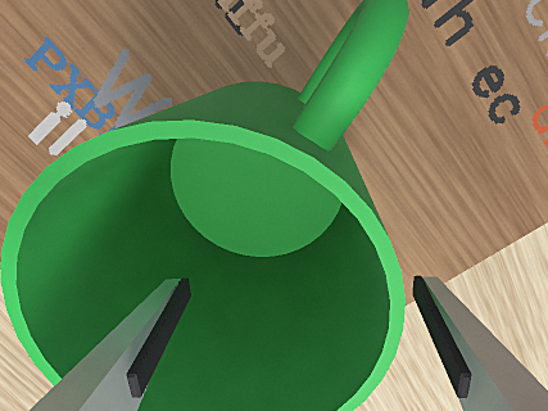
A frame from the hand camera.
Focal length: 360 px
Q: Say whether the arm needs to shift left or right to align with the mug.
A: Left
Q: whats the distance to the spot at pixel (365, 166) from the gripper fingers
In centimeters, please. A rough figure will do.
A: Approximately 7 cm
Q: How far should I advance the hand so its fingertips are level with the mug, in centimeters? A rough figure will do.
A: Approximately 6 cm
